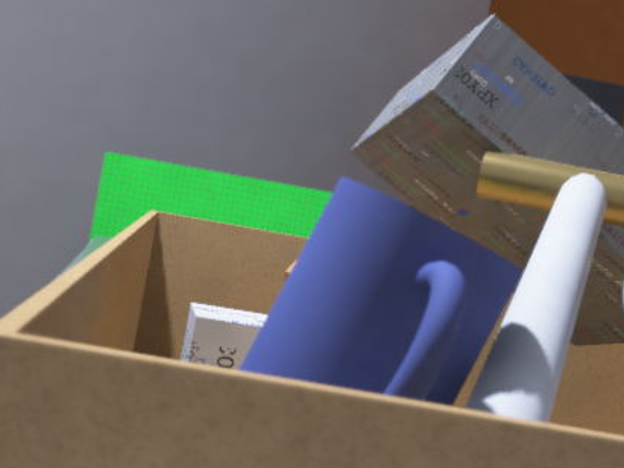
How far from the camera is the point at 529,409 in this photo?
1.036ft

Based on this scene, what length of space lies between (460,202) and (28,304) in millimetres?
465

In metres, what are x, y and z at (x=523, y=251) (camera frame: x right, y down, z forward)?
(0.133, 0.011, 0.679)

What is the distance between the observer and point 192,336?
0.68 m

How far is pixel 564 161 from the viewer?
59.1 centimetres

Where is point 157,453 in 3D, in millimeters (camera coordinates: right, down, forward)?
(-30, 43, 208)

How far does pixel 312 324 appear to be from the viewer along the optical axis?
0.33 m

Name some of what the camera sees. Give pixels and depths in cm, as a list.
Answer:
- mug (383, 301): 32.6 cm
- hammer (556, 269): 42.4 cm

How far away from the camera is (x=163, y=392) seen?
0.21 meters

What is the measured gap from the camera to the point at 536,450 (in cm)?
21.5

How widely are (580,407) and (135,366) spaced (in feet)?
2.24

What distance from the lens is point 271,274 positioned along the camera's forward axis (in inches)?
31.71

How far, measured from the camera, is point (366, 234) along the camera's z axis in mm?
331
